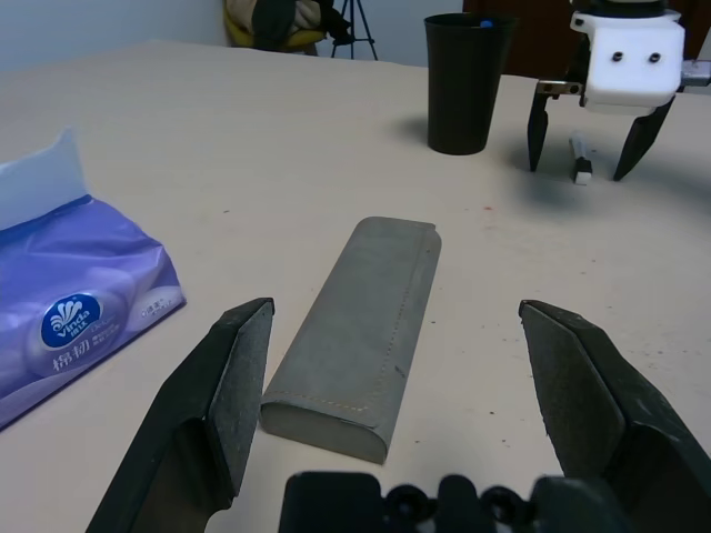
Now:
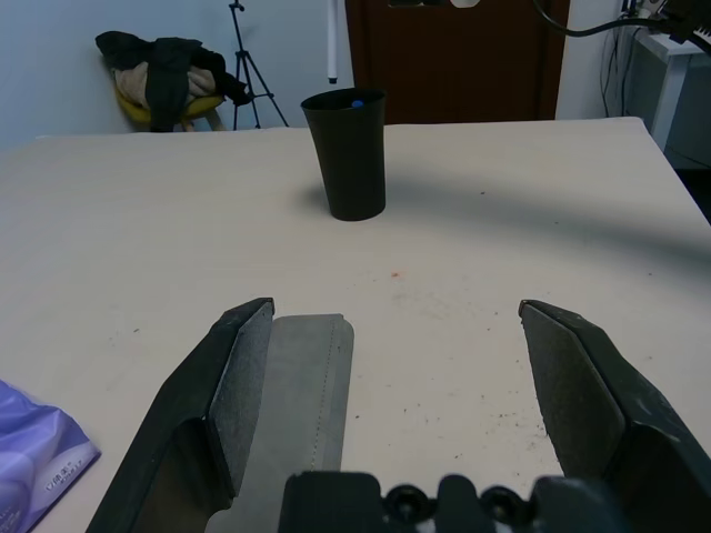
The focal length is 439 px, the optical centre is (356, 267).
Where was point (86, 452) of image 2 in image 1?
[175, 295]
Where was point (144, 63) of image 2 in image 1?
out of view
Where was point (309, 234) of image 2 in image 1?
[403, 159]
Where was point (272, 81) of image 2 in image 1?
[375, 27]
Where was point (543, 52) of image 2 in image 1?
hidden
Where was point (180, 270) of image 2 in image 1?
[273, 168]
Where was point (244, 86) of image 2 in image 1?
[348, 25]
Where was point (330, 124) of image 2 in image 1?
[452, 43]
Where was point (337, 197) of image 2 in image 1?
[438, 126]
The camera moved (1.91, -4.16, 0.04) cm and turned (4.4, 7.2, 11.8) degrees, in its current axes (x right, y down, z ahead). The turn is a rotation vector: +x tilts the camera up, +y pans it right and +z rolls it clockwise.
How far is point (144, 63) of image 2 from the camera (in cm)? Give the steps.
In image 1: out of view, so can't triangulate
Depth by eye: about 143.9 cm
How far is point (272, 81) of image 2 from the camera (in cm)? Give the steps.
In image 1: (375, 27)
Lens distortion: small
With the camera's turn undone = (375, 27) rotated by (-4.4, -7.2, -11.8) degrees = (276, 74)
Shift in y = 74 - 81 = -7 px, too small to triangulate
Depth by eye: about 218.6 cm
